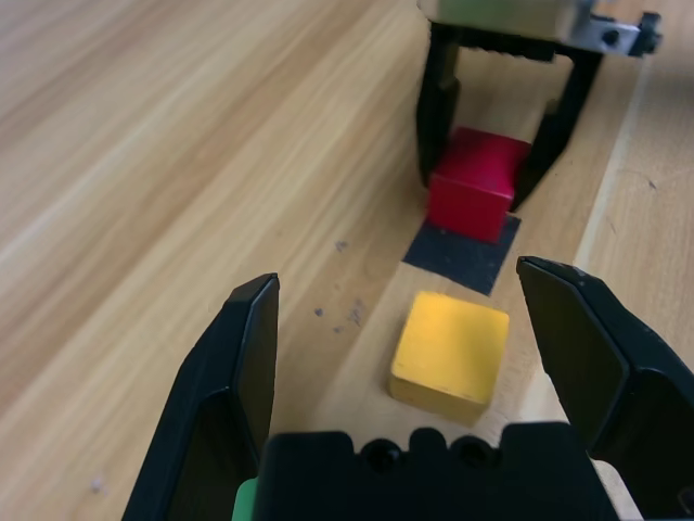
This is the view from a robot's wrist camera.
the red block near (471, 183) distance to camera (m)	0.21
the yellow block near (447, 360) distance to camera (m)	0.16
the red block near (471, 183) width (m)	0.04
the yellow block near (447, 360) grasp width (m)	0.04
